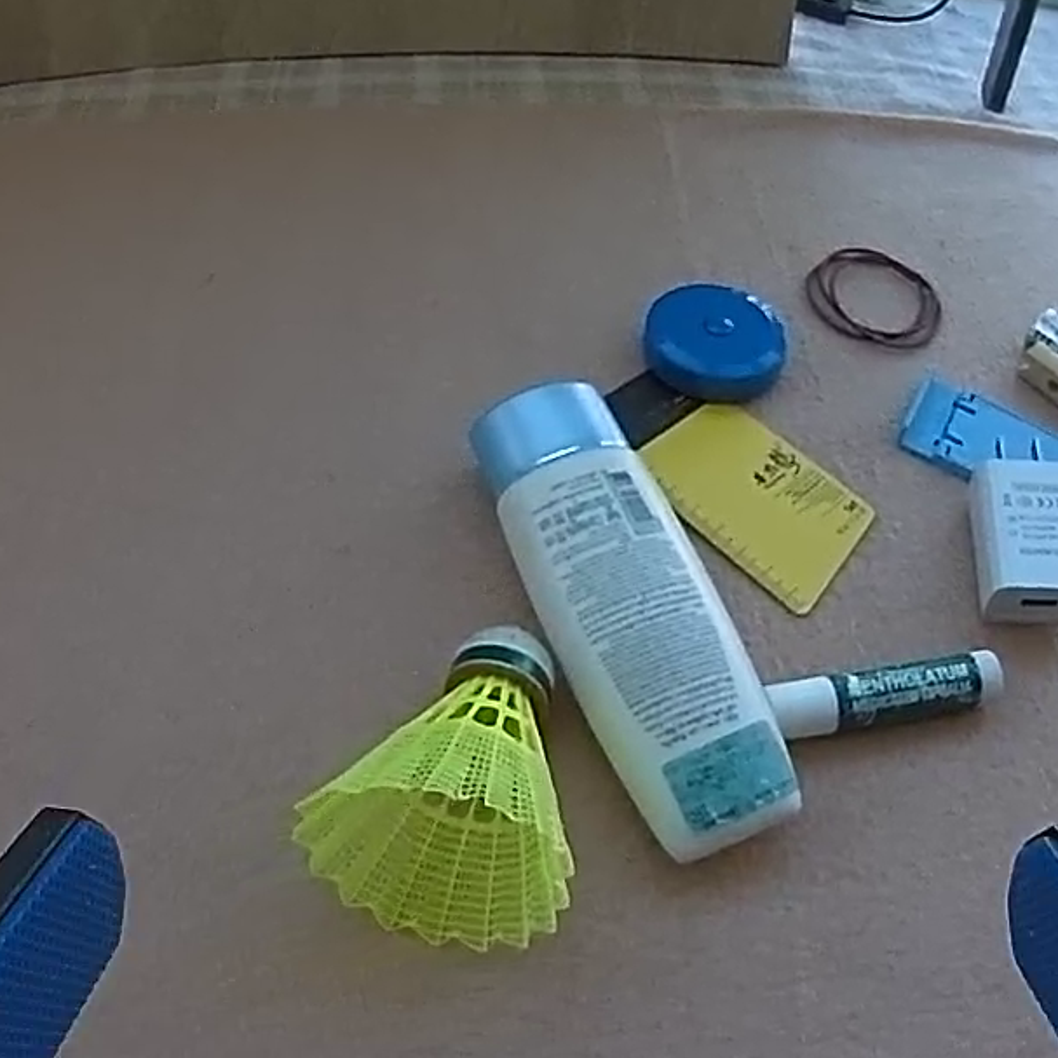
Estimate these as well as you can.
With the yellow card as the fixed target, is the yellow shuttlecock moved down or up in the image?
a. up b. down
a
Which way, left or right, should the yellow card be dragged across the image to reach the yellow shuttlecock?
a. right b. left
b
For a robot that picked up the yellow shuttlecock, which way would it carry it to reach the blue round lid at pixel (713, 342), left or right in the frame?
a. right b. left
a
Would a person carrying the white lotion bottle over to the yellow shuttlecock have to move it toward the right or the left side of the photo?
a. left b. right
a
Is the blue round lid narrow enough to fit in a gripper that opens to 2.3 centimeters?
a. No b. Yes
a
